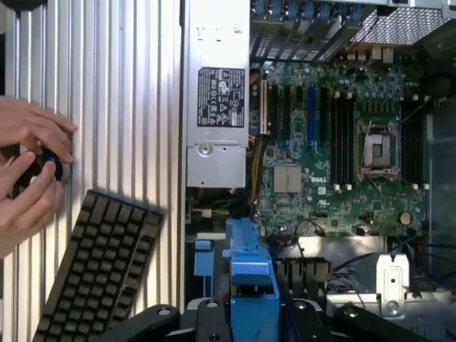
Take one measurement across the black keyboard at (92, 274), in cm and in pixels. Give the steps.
Actual size ≈ 12.1 cm
Endpoints: (61, 263), (136, 291)
Size in pixels = √((136 − 61)² + (291 − 263)²) = 80 px
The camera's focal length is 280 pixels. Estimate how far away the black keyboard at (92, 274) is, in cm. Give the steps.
Distance from the camera = focal length × actual size / size in pixels = 280 × 12.1 / 80 = 42.4 cm
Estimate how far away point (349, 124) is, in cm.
46.7
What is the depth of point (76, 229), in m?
0.420
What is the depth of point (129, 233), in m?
0.424
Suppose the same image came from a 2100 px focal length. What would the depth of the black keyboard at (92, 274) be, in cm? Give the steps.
Distance from the camera = focal length × actual size / size in pixels = 2100 × 12.1 / 80 = 317.6 cm
